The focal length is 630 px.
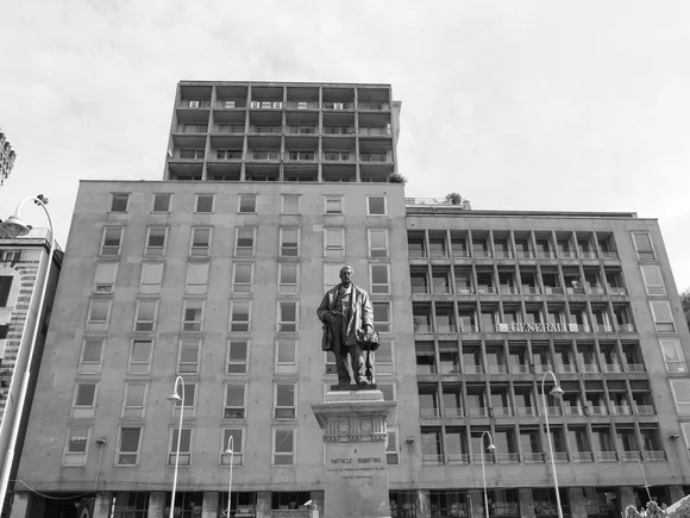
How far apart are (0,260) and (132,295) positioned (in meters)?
11.4

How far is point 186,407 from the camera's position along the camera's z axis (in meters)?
50.9

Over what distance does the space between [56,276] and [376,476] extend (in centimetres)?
5143

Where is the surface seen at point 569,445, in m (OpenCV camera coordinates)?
(18.51, 15.42, 52.31)

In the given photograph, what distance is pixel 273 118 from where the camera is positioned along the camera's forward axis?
74515 millimetres

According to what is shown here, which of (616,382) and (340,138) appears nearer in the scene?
(616,382)

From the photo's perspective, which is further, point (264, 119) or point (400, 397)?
point (264, 119)

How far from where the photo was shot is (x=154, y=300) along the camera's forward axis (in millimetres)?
55031

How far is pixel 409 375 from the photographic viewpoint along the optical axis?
53.2 meters

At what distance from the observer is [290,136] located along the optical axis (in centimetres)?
7195

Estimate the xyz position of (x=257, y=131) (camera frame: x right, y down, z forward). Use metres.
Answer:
(-10.23, -14.90, 74.21)

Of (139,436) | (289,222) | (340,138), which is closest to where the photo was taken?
(139,436)

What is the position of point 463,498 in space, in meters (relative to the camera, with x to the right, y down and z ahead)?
(9.74, 19.67, 52.14)

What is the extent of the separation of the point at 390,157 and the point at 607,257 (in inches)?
1043

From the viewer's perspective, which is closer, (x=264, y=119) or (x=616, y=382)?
(x=616, y=382)

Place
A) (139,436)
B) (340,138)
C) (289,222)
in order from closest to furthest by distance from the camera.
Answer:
1. (139,436)
2. (289,222)
3. (340,138)

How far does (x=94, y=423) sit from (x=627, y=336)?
151 ft

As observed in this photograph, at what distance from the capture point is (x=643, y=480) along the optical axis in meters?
50.8

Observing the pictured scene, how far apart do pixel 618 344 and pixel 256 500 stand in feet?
111

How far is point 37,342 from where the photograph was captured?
54111mm

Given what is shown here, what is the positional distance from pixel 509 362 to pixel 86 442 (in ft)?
117

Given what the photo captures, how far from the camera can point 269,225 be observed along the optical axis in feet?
194

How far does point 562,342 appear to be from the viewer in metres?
57.0
